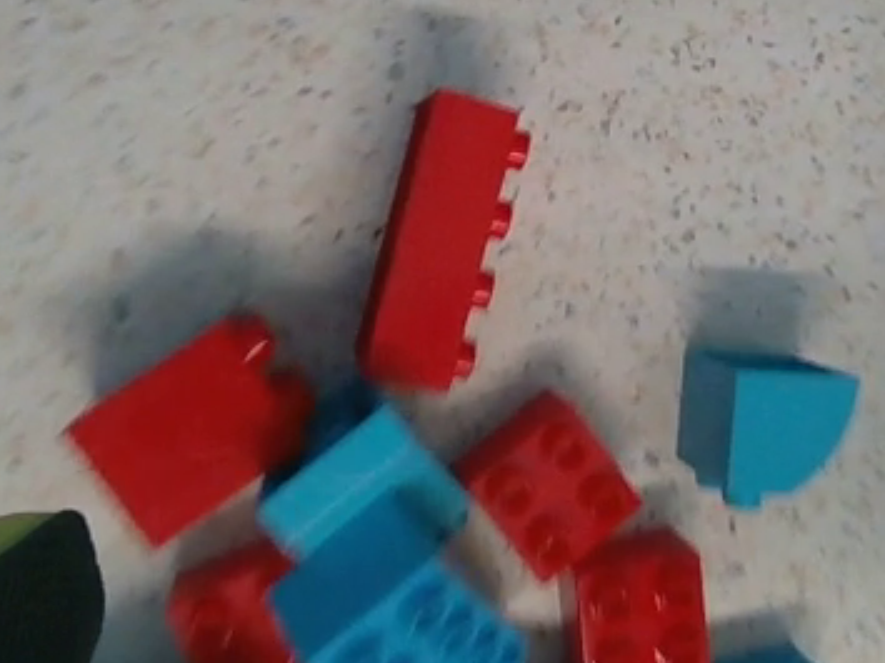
lens-to-bricks near (443, 564) distance: 19 centimetres.
the bricks near (443, 564) left-right relation to gripper: Left.
